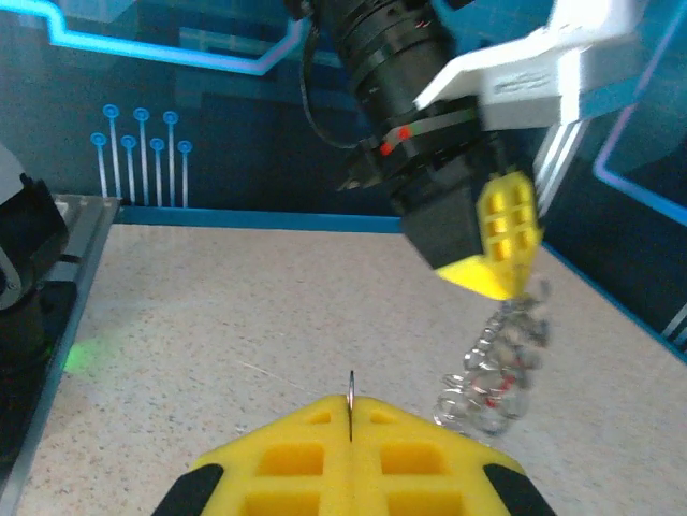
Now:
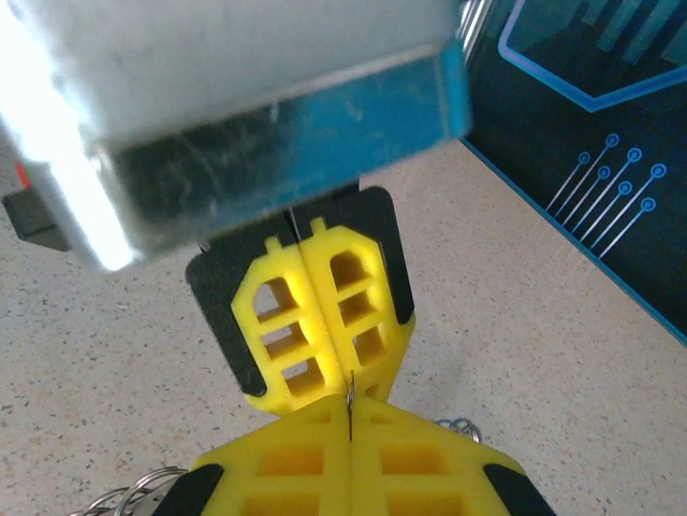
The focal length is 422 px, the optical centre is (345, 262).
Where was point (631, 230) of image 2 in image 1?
out of view
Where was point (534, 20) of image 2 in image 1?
[633, 146]
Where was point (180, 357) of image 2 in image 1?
hidden
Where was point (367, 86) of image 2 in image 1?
moved
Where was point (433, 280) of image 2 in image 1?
[549, 417]
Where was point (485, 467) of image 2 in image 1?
on the gripper
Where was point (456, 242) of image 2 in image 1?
[569, 373]
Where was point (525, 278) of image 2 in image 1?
[655, 422]
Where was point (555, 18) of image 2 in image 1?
[658, 145]
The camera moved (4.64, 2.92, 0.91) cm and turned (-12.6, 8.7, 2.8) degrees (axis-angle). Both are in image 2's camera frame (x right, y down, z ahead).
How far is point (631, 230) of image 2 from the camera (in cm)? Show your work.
In image 1: out of view, so can't triangulate
Depth by eye ~ 56.0 cm
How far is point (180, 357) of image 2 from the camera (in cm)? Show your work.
In image 1: hidden, so can't triangulate
Depth by eye ~ 31.7 cm
